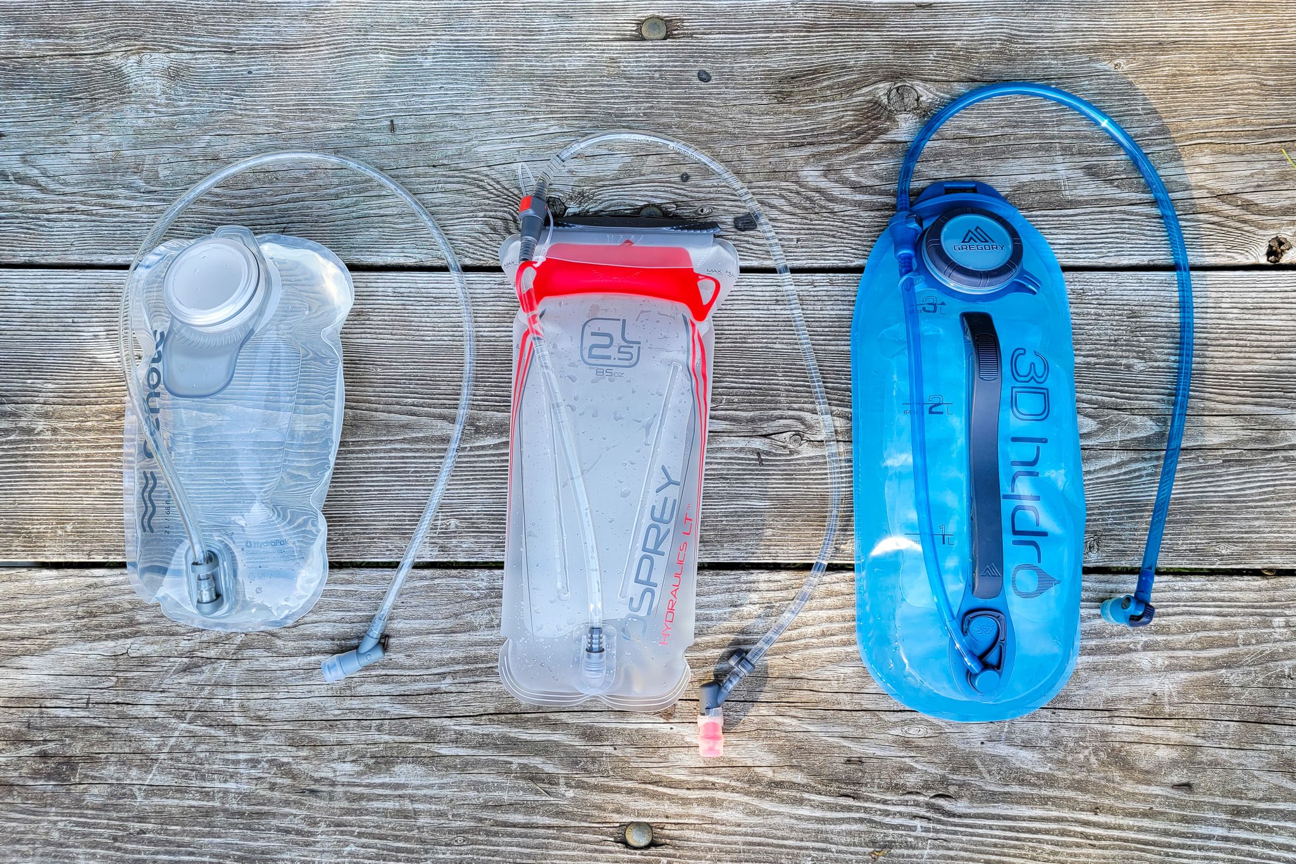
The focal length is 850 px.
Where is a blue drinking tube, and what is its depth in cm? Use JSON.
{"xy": [1183, 372], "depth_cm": 59.2}
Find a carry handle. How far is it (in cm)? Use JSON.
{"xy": [985, 455], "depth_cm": 55.2}
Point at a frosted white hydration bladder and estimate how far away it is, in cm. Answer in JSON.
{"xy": [619, 449], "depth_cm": 58.3}
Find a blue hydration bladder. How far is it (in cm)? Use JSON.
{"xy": [980, 446], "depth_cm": 55.2}
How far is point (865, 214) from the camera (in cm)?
61.3
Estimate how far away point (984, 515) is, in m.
0.55
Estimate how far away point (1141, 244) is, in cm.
61.0
